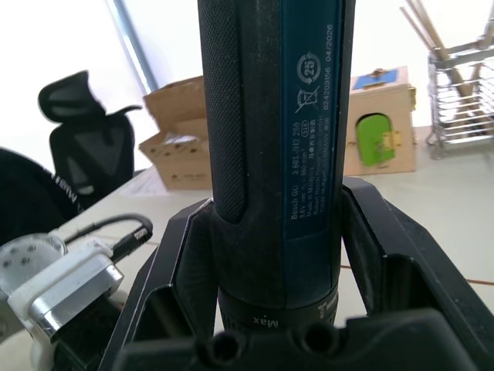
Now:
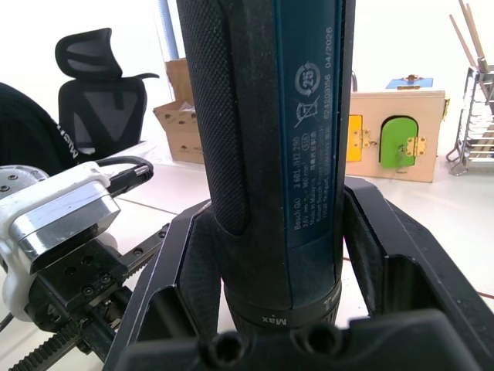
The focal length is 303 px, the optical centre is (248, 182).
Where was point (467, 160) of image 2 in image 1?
[444, 143]
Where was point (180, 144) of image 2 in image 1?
[170, 174]
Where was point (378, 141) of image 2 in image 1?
[355, 140]
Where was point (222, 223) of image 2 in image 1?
on the gripper
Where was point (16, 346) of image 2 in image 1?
out of view
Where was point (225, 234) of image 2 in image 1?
on the gripper
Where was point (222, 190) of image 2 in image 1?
on the gripper
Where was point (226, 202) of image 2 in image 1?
on the gripper
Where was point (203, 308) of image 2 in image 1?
on the gripper
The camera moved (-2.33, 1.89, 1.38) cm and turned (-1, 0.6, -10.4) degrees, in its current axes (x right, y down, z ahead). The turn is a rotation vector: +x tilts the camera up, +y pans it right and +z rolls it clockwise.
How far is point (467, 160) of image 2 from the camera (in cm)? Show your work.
In image 1: (444, 143)
Lens distortion: small
With the camera's turn undone = (444, 143) rotated by (1, -0.6, 10.4) degrees = (444, 174)
Disparity in x = 444 − 467 = -23 px
Pixels from centre = 444 − 248 = 196 px
Depth = (focal length × move right − pixels from centre × move ahead) / disparity = (303 × (-2.33) − 196 × 1.38) / (-23) = (-705.99 − 270.48) / (-23) = -976.47 / (-23) = 42.5 cm
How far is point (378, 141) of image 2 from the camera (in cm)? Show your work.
In image 1: (355, 140)
Lens distortion: small
With the camera's turn undone = (355, 140) rotated by (1, -0.6, 10.4) degrees = (358, 155)
Disparity in x = 358 − 378 = -20 px
Pixels from centre = 358 − 248 = 110 px
Depth = (focal length × move right − pixels from centre × move ahead) / disparity = (303 × (-2.33) − 110 × 1.38) / (-20) = (-705.99 − 151.8) / (-20) = -857.79 / (-20) = 42.9 cm
